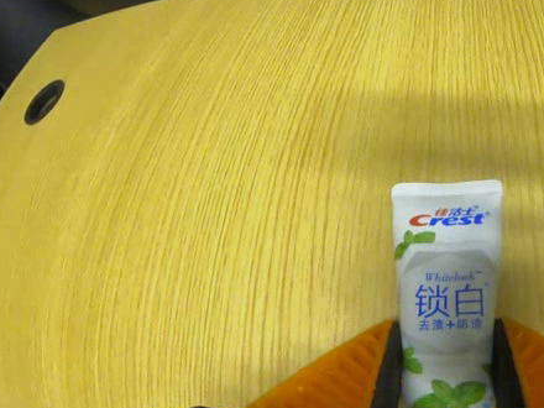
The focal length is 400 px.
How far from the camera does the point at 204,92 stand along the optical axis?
12.37 inches

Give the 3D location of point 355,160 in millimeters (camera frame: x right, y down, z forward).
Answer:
(50, -30, 233)

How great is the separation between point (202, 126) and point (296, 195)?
0.354 feet

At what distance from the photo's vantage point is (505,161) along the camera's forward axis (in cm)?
19.3

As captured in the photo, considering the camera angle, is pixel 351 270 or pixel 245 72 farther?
pixel 245 72

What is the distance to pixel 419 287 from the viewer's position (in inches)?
4.74

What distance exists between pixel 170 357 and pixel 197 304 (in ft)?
0.15

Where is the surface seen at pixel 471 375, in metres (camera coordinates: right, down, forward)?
(0.060, 0.069, 0.112)

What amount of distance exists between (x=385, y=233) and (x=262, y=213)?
76mm

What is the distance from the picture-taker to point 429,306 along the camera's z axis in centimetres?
11.9

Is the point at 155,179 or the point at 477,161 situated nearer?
the point at 477,161

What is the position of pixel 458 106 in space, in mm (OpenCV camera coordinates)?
(113, -69, 218)

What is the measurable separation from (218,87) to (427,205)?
0.779 feet

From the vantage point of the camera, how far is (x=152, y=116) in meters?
0.33

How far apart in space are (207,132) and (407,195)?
200 millimetres

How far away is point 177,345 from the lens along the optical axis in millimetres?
229

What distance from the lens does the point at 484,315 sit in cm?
11.2

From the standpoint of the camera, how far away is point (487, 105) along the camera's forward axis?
0.21 meters

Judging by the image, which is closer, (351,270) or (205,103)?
(351,270)

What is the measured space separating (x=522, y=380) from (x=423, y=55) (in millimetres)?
241

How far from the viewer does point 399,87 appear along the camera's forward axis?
0.789 feet
